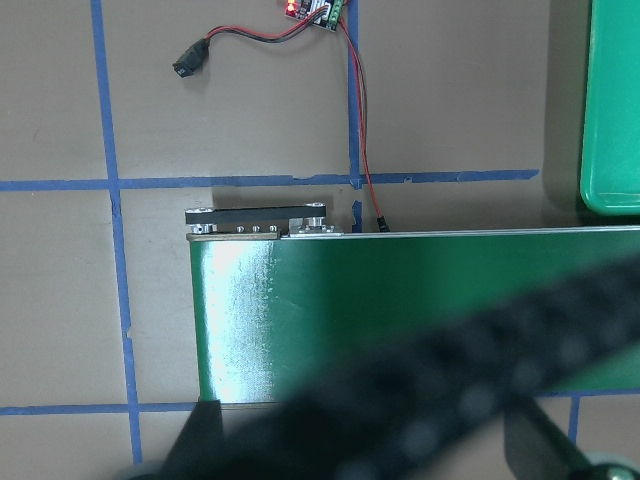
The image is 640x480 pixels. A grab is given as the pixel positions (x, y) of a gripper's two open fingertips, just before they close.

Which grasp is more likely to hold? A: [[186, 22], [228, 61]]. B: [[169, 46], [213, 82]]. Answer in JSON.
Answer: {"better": "B", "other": "slips"}

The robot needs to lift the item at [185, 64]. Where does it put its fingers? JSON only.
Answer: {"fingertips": [[180, 46], [210, 73]]}

